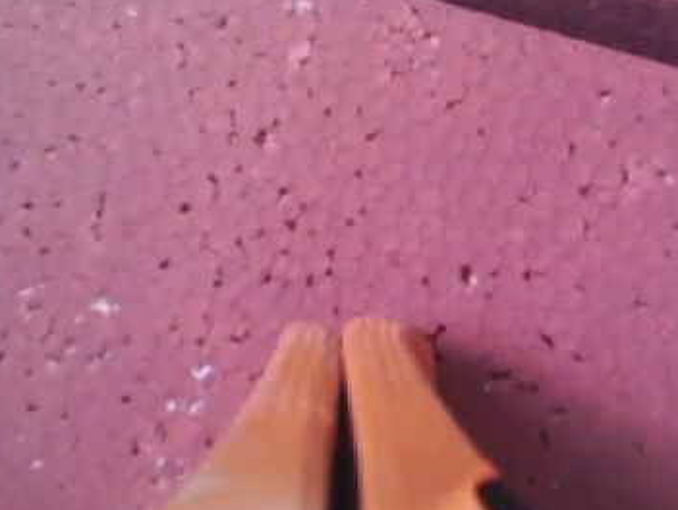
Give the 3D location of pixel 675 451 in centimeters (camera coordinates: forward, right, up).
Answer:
(12.4, 4.2, -2.4)

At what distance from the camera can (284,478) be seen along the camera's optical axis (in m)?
0.083

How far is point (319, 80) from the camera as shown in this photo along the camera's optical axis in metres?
0.140

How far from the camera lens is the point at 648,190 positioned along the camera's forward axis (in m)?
0.128

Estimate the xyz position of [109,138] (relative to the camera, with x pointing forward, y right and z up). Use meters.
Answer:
(0.145, -0.035, 0.018)

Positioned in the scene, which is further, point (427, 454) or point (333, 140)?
point (333, 140)

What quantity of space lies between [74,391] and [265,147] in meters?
0.044

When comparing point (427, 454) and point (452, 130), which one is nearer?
point (427, 454)

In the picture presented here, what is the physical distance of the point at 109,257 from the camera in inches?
5.63

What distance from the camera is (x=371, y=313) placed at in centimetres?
13.4

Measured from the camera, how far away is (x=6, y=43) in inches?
5.96

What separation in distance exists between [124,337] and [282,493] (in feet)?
0.217

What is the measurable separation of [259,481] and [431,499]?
14 mm

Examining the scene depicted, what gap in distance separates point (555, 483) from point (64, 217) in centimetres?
8.0

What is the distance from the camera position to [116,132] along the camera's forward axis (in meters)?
0.145

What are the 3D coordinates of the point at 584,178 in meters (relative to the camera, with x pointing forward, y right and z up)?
(0.130, 0.034, 0.010)

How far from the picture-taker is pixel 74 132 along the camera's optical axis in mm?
147

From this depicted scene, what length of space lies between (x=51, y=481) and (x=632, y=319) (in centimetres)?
8.3

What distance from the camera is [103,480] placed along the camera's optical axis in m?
0.138

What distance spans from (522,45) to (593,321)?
4.0cm

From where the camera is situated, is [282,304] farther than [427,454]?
Yes
